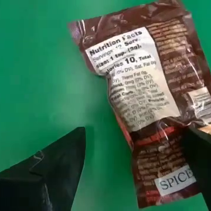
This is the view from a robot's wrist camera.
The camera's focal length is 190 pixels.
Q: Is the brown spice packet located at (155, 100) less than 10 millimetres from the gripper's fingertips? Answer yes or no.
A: no
